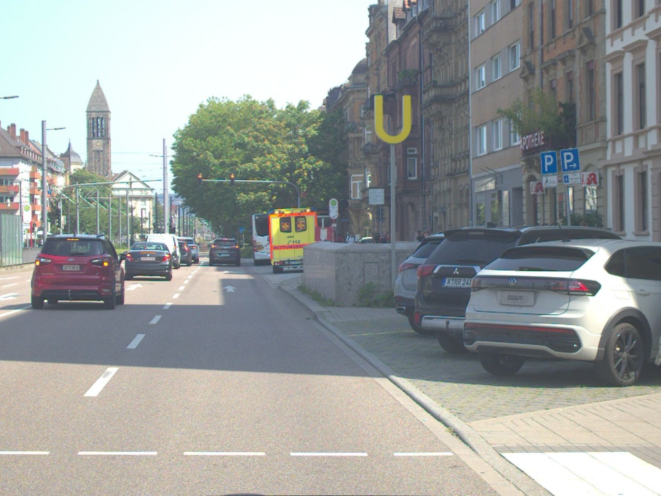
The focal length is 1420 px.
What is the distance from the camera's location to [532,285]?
14.3 metres

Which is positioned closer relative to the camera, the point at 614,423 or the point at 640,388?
the point at 614,423

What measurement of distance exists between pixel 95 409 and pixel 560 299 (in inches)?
191

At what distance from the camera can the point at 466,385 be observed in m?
14.3

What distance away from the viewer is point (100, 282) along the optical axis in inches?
1153

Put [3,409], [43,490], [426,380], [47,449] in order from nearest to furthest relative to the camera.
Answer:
[43,490] < [47,449] < [3,409] < [426,380]

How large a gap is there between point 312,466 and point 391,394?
4284 millimetres

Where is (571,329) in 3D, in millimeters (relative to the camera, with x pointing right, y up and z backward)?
(2359, -789, -13911)

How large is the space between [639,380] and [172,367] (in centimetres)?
525

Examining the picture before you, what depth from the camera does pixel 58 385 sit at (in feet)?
45.8

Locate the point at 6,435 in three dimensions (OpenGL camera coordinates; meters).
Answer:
(-2.43, -1.39, -10.58)

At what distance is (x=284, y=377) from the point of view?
1518 cm

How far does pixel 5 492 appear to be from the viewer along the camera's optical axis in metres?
8.09

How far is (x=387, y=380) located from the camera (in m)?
15.0

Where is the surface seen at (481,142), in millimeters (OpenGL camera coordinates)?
(8311, 5783, -78214)

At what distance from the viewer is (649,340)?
1446 cm

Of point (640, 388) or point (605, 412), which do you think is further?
point (640, 388)

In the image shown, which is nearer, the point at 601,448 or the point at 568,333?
the point at 601,448

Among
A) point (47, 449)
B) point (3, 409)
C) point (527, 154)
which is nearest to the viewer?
point (47, 449)

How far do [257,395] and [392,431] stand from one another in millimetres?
2461

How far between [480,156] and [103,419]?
66.5 m

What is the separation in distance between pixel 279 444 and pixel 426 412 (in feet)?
7.58

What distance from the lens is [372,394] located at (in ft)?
44.6
